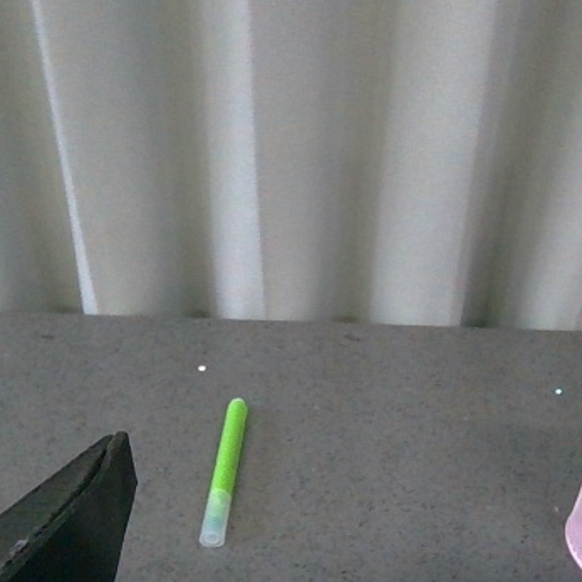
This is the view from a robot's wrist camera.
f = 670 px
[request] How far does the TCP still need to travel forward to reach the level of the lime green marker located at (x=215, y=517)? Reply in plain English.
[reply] In the pointing direction, the distance still to close between the jaws and the lime green marker located at (x=215, y=517) is 23.2 cm.
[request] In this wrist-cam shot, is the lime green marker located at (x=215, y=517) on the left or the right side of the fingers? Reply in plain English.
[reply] With the gripper as reference, the lime green marker located at (x=215, y=517) sits to the left.
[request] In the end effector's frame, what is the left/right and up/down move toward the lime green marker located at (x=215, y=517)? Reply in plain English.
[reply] To center the lime green marker located at (x=215, y=517) on the tool axis, the gripper moves 8.6 cm to the left and 25.5 cm down.
